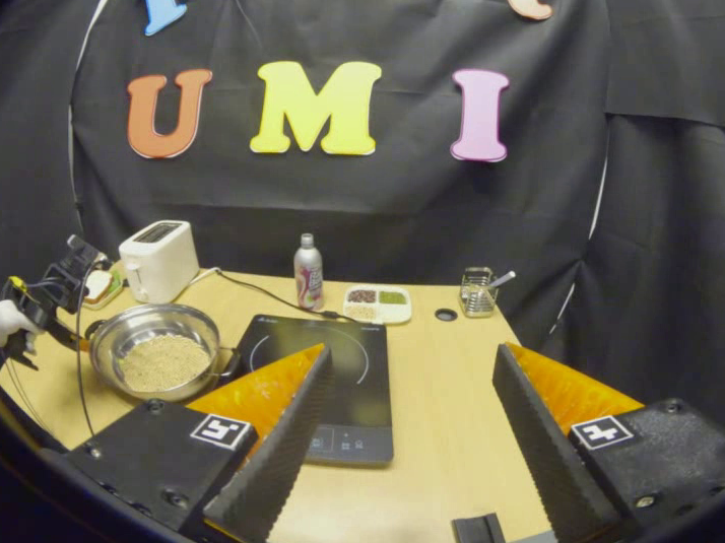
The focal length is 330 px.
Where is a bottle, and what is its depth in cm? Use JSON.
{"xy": [307, 257], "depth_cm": 72.3}
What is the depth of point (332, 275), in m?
1.02
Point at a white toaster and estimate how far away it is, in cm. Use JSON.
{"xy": [157, 252], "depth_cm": 59.8}
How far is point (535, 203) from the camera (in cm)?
100.9
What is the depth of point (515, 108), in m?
0.91
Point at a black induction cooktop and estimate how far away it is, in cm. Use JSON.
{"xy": [351, 437], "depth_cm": 34.6}
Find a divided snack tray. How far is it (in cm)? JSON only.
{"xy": [379, 302], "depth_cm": 80.0}
